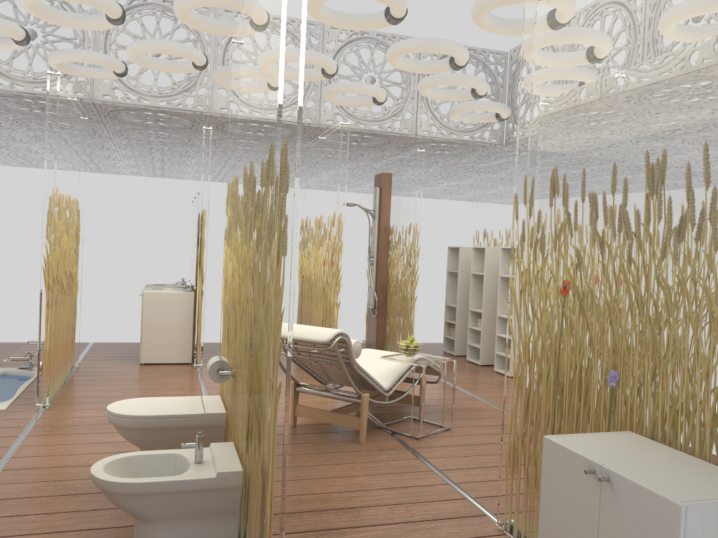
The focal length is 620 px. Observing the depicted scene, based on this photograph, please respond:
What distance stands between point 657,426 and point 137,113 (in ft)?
21.7

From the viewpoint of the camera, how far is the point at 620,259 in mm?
2291

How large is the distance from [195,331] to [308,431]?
104 inches

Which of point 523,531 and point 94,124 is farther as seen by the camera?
point 94,124

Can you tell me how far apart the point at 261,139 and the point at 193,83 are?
489 centimetres

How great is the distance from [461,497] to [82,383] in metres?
3.89

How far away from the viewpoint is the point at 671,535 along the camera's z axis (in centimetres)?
156

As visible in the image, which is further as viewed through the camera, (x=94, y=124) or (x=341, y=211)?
(x=94, y=124)

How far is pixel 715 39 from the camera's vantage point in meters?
1.93

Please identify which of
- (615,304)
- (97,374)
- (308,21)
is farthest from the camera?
(308,21)

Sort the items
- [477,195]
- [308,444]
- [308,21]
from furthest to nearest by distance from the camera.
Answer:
[477,195]
[308,21]
[308,444]

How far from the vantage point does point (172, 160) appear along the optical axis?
10768mm

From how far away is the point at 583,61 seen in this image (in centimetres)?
254

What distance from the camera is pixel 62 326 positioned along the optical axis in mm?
5318

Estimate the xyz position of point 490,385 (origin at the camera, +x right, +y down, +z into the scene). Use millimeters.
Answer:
(1375, 1221, 6503)

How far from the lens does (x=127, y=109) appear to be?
6883 mm

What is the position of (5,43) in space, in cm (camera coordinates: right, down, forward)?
(-314, -200, 551)

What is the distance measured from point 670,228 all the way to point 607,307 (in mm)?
408

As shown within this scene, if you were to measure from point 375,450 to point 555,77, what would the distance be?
2.62 meters

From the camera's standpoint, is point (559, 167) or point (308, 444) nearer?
point (559, 167)

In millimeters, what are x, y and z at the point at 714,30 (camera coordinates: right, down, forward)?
(1106, -743, 1936)

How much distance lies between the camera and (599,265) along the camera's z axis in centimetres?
240

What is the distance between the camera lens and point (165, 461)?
2.83 metres
